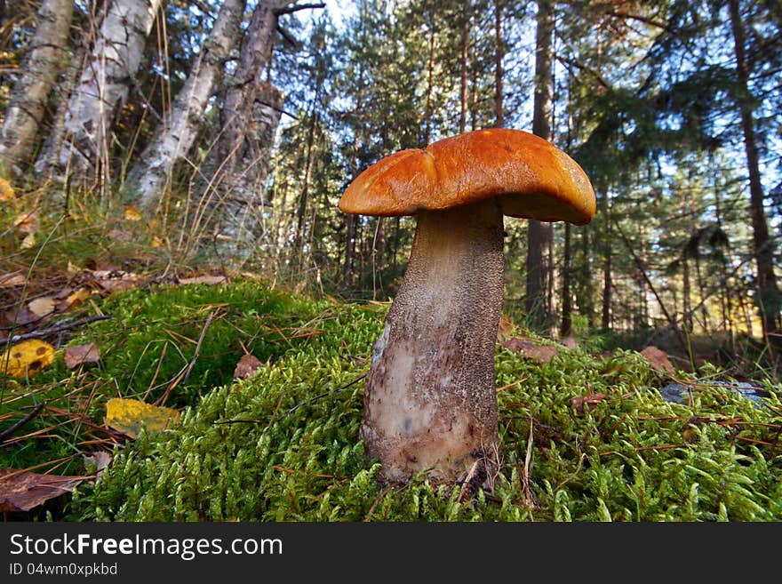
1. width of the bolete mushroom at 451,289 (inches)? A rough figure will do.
3
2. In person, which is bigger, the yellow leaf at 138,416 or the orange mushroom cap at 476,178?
orange mushroom cap
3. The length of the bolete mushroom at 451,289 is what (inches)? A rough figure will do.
7
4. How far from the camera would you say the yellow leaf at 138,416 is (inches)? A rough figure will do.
9
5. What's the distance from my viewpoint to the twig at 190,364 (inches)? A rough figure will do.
11
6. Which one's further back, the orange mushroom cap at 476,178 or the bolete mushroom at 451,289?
bolete mushroom
